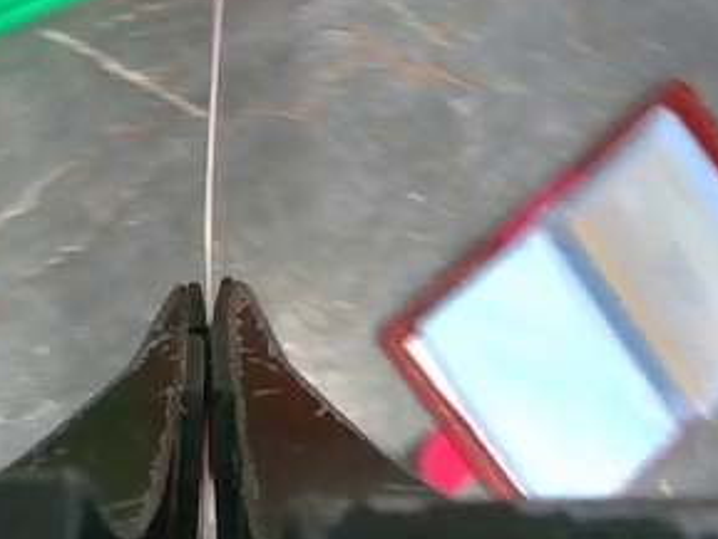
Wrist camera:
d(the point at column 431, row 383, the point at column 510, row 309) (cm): 4
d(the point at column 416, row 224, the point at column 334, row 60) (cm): 7
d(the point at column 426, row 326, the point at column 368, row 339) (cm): 2
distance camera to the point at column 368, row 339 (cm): 35
